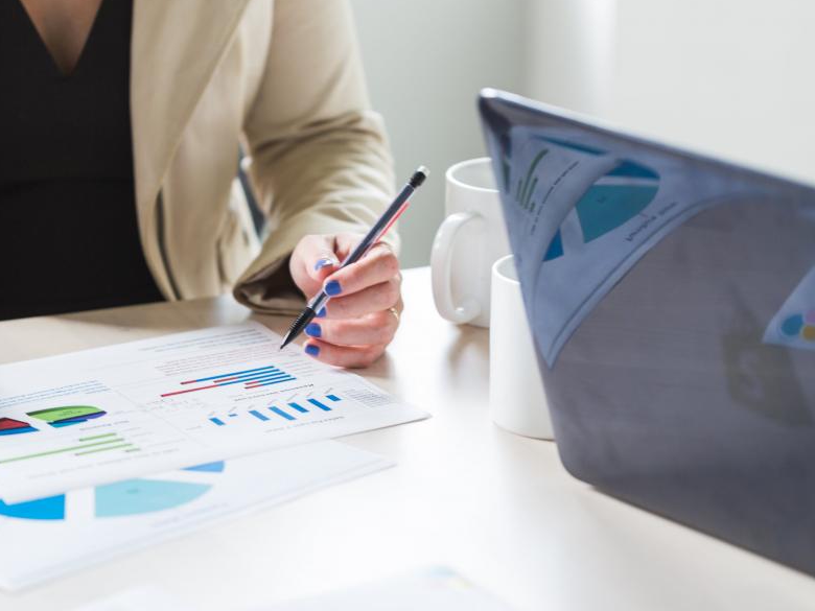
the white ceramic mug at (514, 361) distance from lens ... 0.987 metres
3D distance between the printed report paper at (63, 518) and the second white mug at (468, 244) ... 0.339 metres
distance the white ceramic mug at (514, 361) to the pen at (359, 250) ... 0.170 metres
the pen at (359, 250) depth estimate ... 1.126 metres
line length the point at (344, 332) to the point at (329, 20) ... 0.391 metres
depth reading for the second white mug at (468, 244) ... 1.132 metres
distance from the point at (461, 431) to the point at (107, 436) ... 0.186 metres
